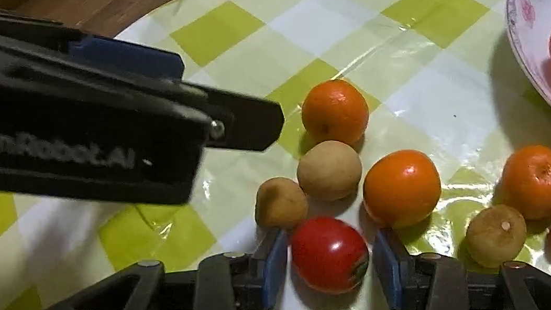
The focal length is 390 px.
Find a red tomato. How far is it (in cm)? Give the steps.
Location: (329, 253)
Edge pixels: (329, 217), (329, 294)
Size in pixels = 294 - 217 = 77 px
True size: about 2.7 cm
Distance = focal length * true size / size in pixels = 390 * 2.7 / 77 = 13.7 cm
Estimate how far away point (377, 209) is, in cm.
15.8
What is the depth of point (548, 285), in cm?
7.7
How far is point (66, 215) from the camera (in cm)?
19.4
